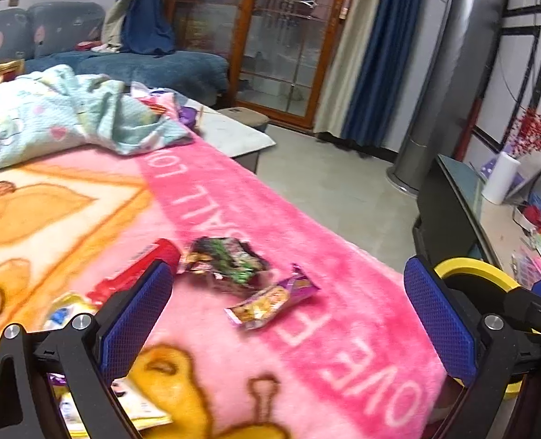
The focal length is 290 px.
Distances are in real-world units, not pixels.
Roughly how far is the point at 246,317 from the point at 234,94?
249.0cm

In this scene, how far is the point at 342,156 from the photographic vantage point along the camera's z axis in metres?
2.03

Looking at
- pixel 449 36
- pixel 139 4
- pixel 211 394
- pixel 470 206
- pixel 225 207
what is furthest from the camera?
pixel 139 4

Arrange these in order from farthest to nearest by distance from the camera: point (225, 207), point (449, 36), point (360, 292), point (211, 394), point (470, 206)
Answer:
point (449, 36), point (470, 206), point (225, 207), point (360, 292), point (211, 394)

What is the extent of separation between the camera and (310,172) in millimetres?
1722

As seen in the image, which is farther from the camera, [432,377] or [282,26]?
[282,26]

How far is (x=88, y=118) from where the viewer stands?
0.36 meters

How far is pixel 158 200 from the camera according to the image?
0.34m

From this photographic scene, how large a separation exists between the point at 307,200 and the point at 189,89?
106.9 centimetres

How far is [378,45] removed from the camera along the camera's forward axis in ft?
5.20

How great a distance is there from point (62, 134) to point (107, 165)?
106 mm

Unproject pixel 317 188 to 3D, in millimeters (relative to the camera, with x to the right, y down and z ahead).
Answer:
(264, -171, 1586)

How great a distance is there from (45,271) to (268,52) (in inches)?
97.68

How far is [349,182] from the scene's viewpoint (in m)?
1.72

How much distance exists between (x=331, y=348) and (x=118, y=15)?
8.633ft

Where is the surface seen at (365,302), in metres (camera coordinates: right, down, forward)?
(0.093, 0.085, 0.267)

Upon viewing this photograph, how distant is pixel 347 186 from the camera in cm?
167.8

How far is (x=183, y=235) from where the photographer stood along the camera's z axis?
0.30m

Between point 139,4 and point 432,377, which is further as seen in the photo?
point 139,4

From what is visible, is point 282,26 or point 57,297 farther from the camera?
point 282,26

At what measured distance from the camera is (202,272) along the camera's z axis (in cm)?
23.6

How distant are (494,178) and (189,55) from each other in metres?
2.06

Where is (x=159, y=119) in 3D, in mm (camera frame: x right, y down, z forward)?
(-200, -174, 462)
